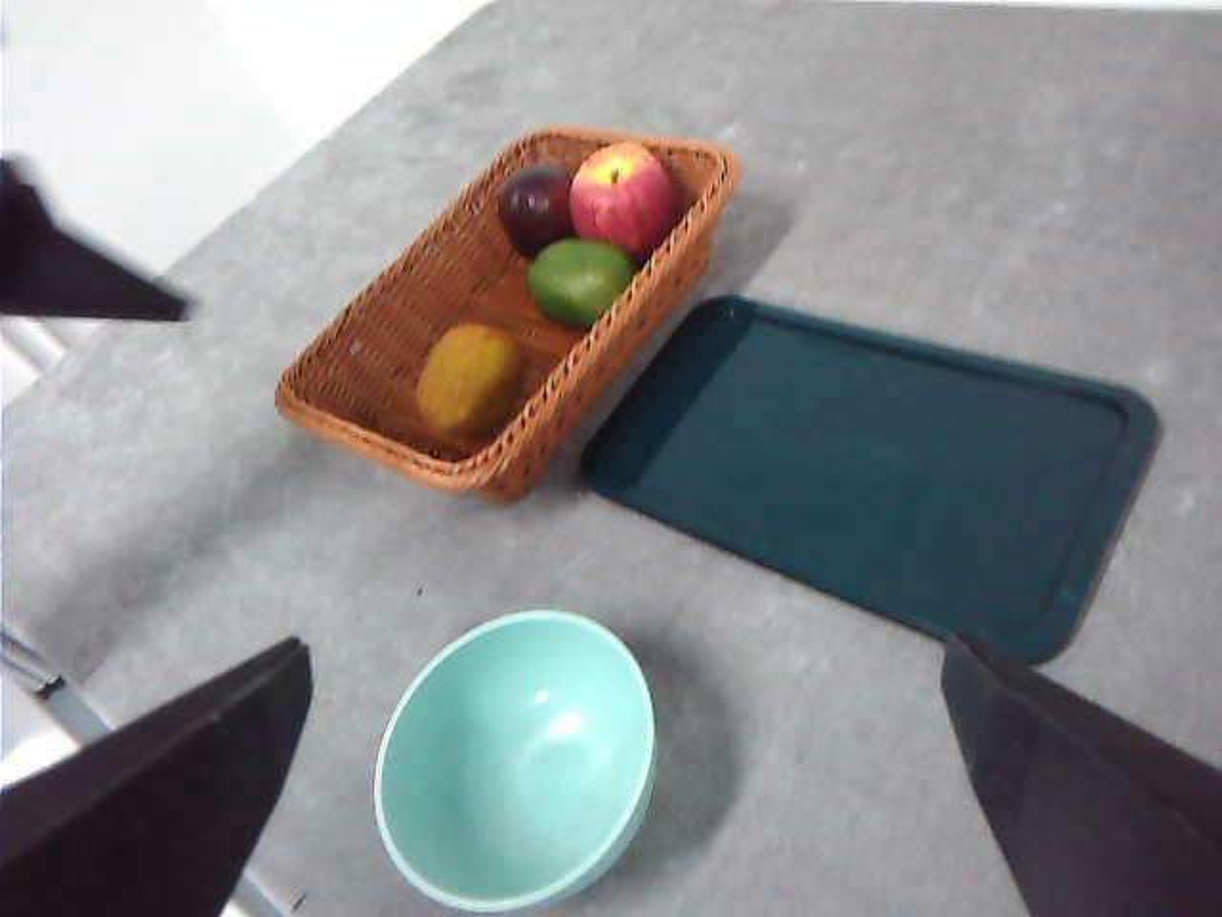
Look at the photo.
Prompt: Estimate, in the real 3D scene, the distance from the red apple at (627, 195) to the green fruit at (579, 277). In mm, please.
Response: 60 mm

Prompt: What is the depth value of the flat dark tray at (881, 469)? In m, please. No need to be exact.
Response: 0.44 m

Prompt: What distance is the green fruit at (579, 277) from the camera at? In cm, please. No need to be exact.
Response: 52 cm

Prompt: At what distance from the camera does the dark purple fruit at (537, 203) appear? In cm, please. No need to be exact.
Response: 57 cm

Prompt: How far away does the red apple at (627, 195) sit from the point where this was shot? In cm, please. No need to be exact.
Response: 53 cm

